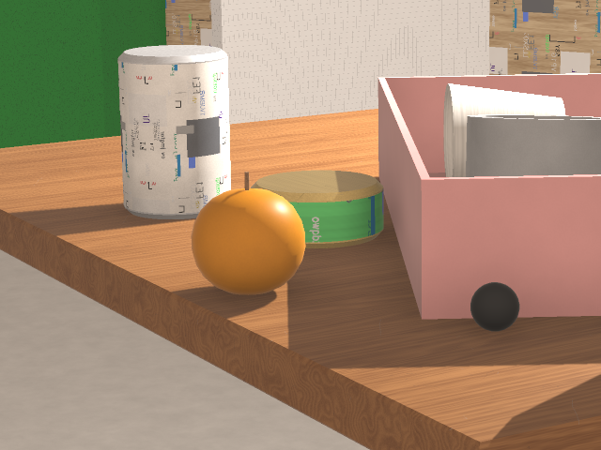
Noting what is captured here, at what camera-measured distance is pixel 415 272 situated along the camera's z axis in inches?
37.74

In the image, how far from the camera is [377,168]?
1.34 metres

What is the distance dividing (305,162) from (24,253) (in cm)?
28.0

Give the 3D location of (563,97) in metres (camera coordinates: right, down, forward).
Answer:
(0.195, -0.095, 1.296)

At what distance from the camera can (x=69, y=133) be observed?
18.313 ft

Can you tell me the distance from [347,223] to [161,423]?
8.525 ft

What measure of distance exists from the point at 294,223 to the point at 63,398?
2907mm

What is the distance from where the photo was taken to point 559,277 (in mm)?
917

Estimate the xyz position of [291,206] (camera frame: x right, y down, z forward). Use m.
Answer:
(-0.005, -0.010, 0.970)

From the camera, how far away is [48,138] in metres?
5.51

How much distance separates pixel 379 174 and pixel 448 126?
0.07m

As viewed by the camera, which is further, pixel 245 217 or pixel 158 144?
pixel 158 144

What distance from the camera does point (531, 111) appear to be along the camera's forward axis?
3.950ft

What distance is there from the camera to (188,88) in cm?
115.4

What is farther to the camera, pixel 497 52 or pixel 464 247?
pixel 497 52

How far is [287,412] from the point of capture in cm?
368.5

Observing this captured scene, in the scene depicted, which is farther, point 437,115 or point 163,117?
point 437,115
